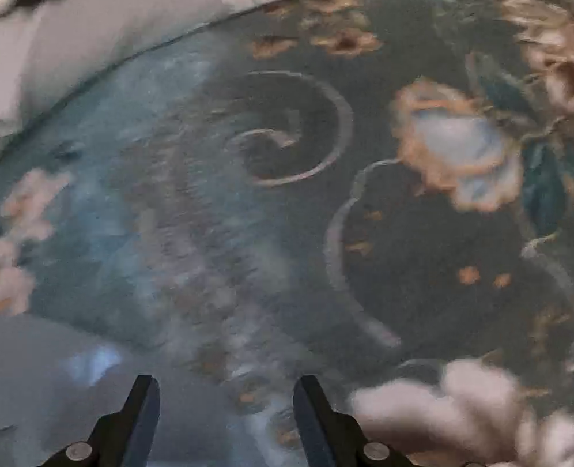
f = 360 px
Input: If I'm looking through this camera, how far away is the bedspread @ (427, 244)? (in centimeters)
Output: approximately 16.6 cm
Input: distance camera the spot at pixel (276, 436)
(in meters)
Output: approximately 0.152 m
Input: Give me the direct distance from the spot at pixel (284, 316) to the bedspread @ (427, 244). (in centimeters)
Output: approximately 8.0 cm
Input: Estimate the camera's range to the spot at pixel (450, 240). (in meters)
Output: approximately 0.163 m
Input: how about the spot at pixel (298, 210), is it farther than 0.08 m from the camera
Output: yes
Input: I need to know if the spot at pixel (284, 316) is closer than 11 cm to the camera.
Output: no
